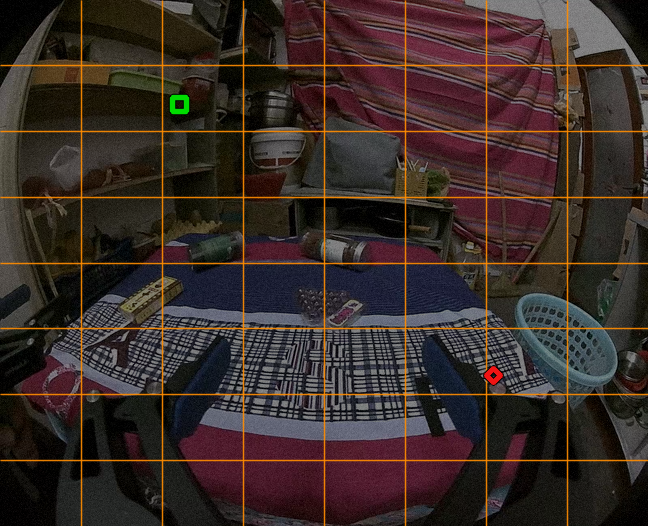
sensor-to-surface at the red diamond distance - 8.7 inches
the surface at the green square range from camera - 27.6 inches
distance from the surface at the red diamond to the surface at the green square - 46.6 inches
